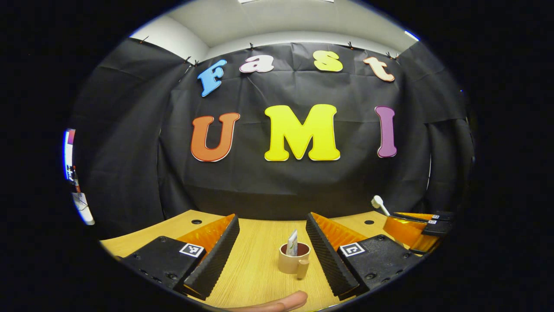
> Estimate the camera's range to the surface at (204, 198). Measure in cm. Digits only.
60.7
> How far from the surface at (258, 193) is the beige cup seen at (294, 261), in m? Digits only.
0.394
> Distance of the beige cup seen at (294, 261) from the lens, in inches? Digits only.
8.9
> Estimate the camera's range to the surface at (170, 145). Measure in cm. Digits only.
61.2
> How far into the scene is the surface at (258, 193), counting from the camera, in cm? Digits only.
59.1
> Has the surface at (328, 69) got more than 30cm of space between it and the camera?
Yes.
